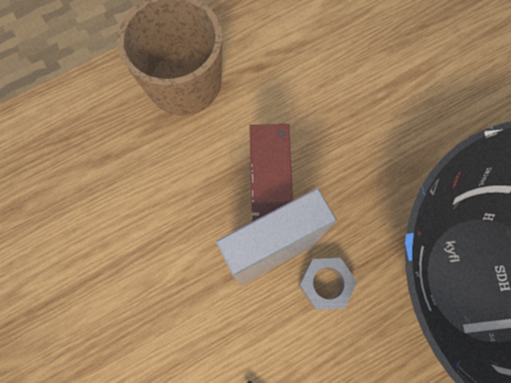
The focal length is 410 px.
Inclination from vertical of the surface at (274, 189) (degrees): 90
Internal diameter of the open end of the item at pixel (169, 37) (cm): 6
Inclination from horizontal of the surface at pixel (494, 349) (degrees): 60
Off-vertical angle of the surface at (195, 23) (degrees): 5
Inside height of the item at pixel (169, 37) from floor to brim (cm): 5
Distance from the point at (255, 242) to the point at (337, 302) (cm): 11
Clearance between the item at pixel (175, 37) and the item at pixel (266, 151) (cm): 6
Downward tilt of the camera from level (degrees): 75
